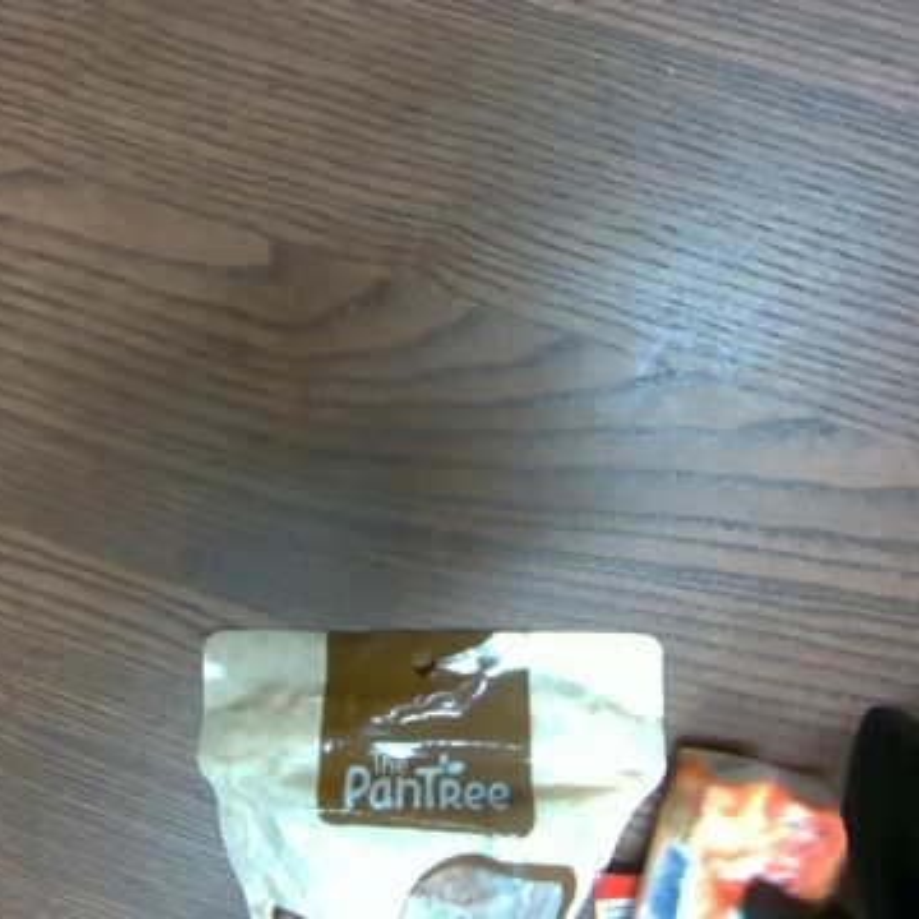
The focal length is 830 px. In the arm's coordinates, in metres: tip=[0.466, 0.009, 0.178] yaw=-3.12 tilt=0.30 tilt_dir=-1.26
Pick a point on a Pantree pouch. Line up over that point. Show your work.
Pantree pouch: at (432, 762)
Going straight down, the gripper lands at: (441, 473)
Error right in the image: about 0.000 m
Error up in the image: about -0.092 m
Image right, in the arm's axes = (cos(yaw), sin(yaw)) = (cos(-3.12), sin(-3.12)) = (-1.000, -0.022)
Image up, in the arm's axes = (-sin(yaw), cos(yaw)) = (0.022, -1.000)
Move = error right * image right + error up * image up = 0.000 * (-1.000, -0.022) + (-0.092) * (0.022, -1.000) = (-0.002, 0.092) m
New position = tip + move = (0.466, 0.009) + (-0.002, 0.092) = (0.464, 0.101) m
Distance to move = sqrt((-0.002)^2 + 0.092^2) = 0.092 m
Lined up already (within 0.02 m)? 0.092 >= 0.02, so no
